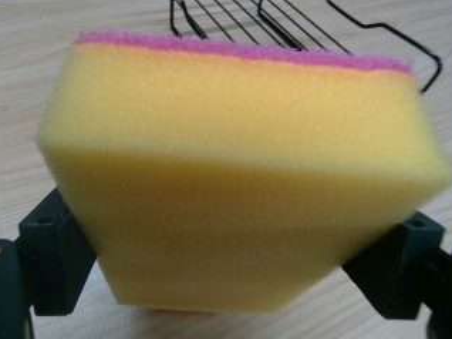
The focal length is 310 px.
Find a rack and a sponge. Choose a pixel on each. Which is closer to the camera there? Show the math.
Rack: pixel (265, 20), depth ≈ 34.0 cm
Sponge: pixel (240, 157), depth ≈ 4.3 cm
Depths: 4.3 < 34.0
Closer: sponge
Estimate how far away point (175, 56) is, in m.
0.050
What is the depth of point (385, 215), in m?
0.053
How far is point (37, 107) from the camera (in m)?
0.237
